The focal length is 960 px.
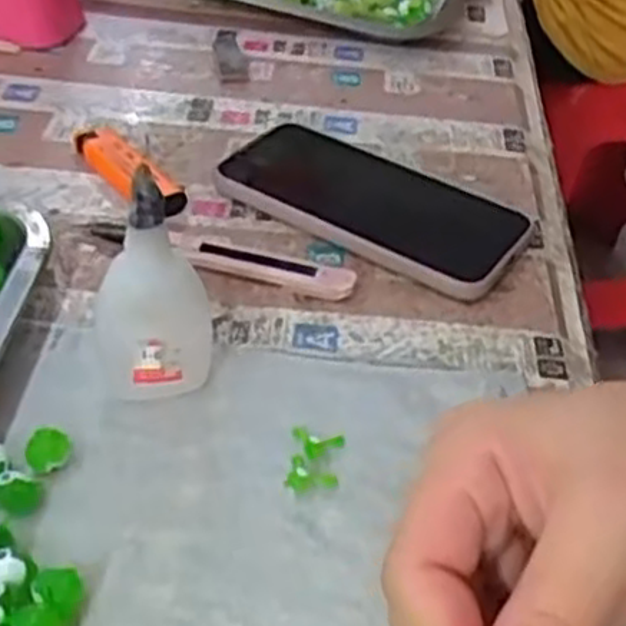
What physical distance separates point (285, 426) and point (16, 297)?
0.13 meters

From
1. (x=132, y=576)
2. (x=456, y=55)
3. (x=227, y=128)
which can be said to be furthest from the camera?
(x=456, y=55)

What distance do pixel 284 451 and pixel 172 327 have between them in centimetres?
6.6

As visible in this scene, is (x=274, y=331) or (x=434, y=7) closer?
(x=274, y=331)

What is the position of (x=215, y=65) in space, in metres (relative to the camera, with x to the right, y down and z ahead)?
(-0.063, -0.162, 0.624)

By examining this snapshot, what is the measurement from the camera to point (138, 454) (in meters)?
0.38

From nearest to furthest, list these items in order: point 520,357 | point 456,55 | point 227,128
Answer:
point 520,357
point 227,128
point 456,55

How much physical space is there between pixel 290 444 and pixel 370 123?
26.8cm

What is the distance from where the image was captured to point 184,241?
473mm

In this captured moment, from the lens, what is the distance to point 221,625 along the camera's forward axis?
0.32 meters

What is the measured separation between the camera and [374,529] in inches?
13.65

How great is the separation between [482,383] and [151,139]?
252 mm

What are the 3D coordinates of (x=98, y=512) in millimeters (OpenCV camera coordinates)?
(-77, 72, 355)

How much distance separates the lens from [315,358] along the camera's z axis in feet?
1.38

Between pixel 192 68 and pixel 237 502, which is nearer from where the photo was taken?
pixel 237 502

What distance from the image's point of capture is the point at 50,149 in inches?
21.24

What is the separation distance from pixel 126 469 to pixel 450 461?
0.624ft

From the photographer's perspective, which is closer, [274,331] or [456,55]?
[274,331]

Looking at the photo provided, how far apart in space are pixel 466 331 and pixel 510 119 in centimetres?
21.5

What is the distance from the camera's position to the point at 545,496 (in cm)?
20.7

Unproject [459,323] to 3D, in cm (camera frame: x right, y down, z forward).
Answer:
(6.8, 0.5, 44.6)

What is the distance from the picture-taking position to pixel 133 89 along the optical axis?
598 millimetres

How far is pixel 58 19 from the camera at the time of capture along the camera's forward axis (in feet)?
2.44
